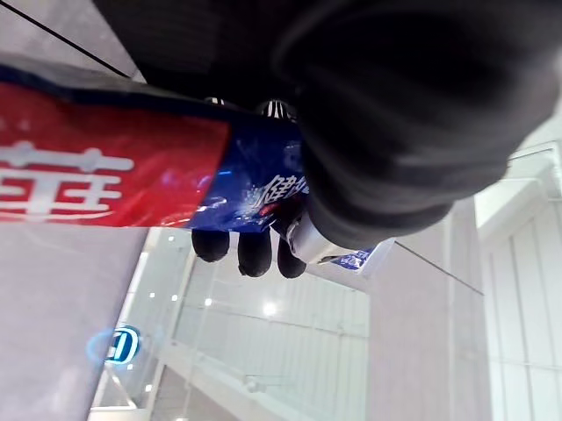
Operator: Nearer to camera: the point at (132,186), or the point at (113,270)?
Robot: Pretty sure it's the point at (132,186).
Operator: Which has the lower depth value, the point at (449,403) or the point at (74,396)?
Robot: The point at (74,396) is closer to the camera.
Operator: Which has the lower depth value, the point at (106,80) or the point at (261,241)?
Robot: The point at (106,80) is closer to the camera.
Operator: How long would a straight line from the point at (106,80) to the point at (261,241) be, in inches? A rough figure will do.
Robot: Roughly 4 inches.
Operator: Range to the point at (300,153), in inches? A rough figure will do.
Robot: It's 3 inches away.
